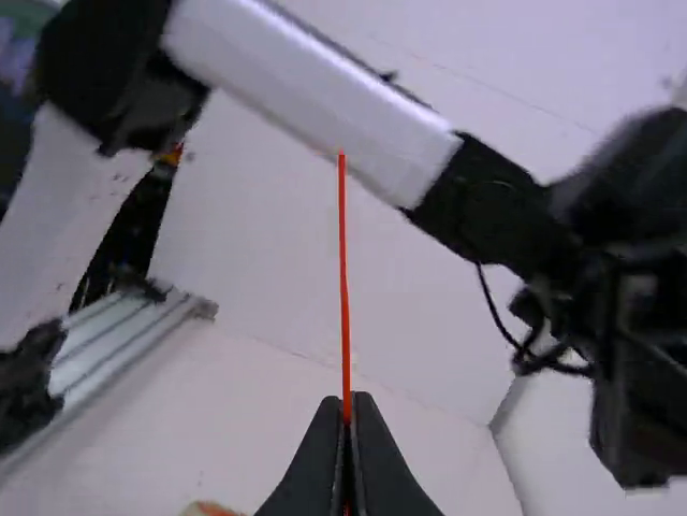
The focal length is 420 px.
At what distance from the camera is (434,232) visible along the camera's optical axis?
0.234 m

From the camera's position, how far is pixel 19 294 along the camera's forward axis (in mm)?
303

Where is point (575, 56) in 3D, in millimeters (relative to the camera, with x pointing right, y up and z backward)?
(387, 346, -698)

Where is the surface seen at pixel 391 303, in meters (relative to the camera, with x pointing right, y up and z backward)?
(0.091, -0.080, -0.826)

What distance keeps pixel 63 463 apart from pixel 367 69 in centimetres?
50.8

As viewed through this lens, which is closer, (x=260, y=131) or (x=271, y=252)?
(x=260, y=131)

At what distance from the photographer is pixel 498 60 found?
70.6cm

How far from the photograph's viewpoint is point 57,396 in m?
0.468

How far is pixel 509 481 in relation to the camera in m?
0.741

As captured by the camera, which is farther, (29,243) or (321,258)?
(321,258)

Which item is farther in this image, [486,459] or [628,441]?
[486,459]

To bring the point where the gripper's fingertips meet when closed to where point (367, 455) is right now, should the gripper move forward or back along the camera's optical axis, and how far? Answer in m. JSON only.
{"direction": "back", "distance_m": 0.030}

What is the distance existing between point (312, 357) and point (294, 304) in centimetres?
11.8

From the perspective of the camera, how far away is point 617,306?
0.542 feet

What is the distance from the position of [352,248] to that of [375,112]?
1.897 ft

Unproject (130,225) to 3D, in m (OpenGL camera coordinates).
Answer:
(-0.874, 0.154, -1.707)

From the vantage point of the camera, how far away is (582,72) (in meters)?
0.704

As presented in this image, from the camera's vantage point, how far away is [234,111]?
0.755 meters

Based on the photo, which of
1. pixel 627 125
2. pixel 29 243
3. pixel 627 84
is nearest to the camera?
pixel 627 125

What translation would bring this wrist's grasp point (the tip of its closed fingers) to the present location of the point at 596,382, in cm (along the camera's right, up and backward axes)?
(10.9, -1.7, -8.8)

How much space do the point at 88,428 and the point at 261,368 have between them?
0.306 meters

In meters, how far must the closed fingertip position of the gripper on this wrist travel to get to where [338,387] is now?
0.739

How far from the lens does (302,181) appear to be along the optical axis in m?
0.777

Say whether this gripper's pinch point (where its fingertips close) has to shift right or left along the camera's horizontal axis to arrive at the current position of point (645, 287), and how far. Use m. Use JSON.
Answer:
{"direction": "right", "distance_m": 0.114}

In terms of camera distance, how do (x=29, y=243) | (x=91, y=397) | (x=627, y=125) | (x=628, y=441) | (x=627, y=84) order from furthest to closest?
(x=627, y=84) → (x=91, y=397) → (x=29, y=243) → (x=627, y=125) → (x=628, y=441)

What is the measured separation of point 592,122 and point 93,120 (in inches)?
30.11

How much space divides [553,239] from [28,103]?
1.072 ft
